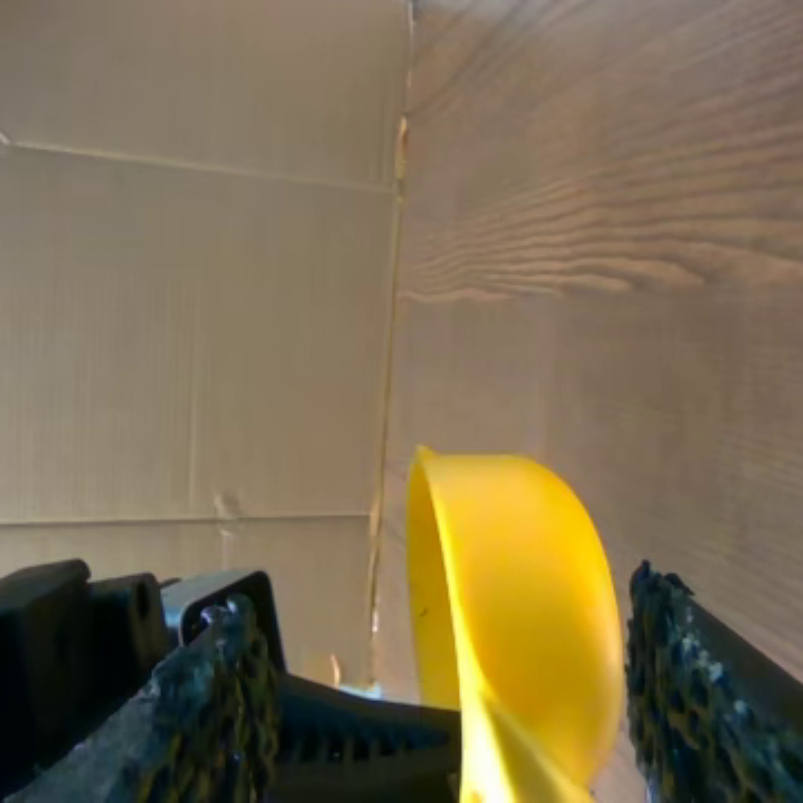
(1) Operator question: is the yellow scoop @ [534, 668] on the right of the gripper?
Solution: Yes
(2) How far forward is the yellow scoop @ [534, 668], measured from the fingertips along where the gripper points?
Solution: 1 centimetre
